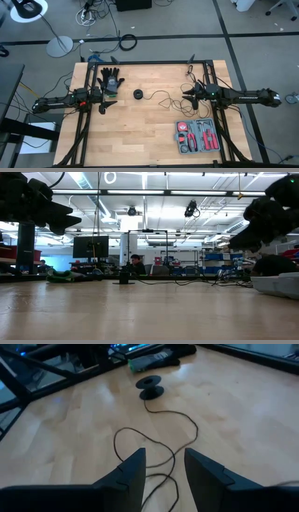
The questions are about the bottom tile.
Q: in the tool frame, how should the end effector translate to align with the disc located at column 149, row 386?
Options: left 1.4cm; up 2.3cm | left 1.4cm; down 2.3cm
left 1.4cm; up 2.3cm
Along the approach direction, how far is the disc located at column 149, row 386 past the fingertips?
Options: 54.0cm | 14.9cm | 28.3cm
28.3cm
